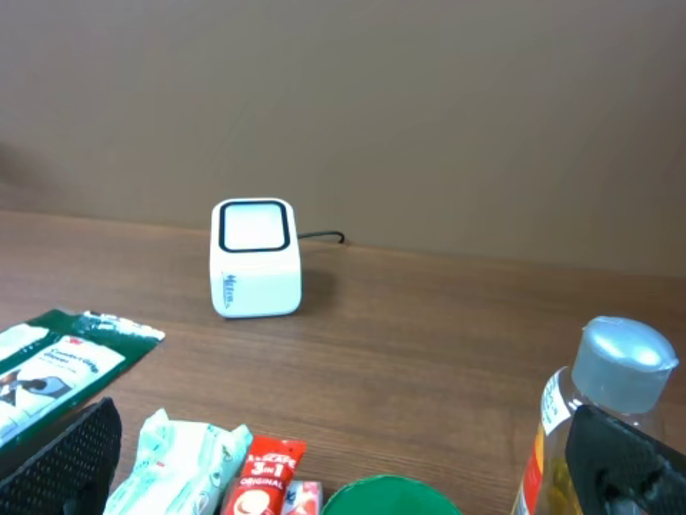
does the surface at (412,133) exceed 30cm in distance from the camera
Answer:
yes
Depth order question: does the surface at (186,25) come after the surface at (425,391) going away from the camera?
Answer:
yes
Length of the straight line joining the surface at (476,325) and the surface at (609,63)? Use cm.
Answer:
about 31.6cm
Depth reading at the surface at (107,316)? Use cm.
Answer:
about 45.7cm
